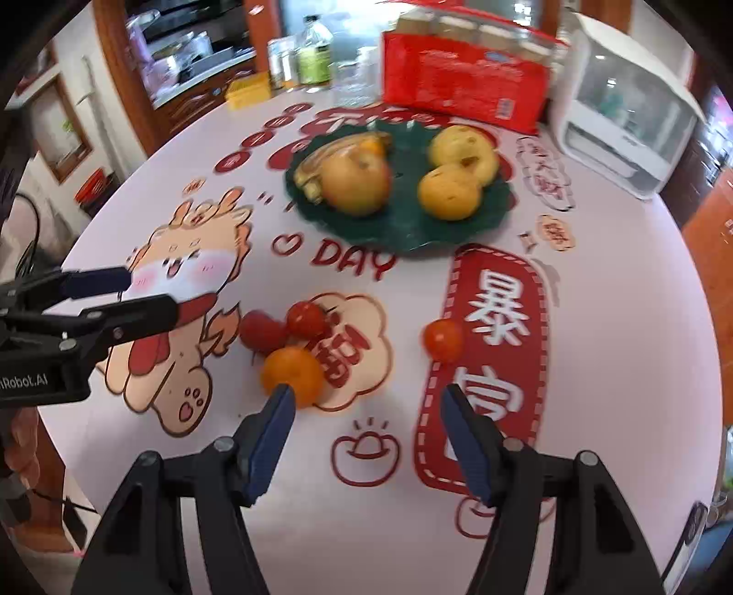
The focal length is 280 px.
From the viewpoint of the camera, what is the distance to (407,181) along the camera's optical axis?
274 mm

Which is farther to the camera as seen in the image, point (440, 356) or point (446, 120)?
point (446, 120)

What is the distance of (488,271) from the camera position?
227 millimetres

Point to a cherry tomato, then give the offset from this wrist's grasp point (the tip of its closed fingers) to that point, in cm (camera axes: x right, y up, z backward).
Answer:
(306, 319), offset (-4.3, 3.3, -5.7)

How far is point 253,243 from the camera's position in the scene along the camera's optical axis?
248 mm

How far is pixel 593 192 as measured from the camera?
0.981 ft

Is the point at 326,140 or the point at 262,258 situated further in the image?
the point at 326,140

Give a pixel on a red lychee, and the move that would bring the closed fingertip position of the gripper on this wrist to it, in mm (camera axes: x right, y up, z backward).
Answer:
(262,331), offset (-71, 26, -48)

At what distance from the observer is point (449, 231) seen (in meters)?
0.231

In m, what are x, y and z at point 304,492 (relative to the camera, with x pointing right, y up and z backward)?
(-0.041, -0.115, -0.152)

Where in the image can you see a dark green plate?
(403,229)

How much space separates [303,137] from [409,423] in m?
0.397

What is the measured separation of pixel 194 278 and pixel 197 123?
522mm

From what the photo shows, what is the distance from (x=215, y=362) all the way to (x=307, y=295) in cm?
9.2

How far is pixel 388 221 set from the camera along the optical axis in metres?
0.247

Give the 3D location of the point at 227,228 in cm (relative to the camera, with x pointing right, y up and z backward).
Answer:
(-14.9, 9.2, -26.1)

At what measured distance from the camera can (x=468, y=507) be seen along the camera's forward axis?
0.472 feet

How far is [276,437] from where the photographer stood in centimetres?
9.2

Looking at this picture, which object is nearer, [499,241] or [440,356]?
[440,356]

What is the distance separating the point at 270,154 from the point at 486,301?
0.336 m
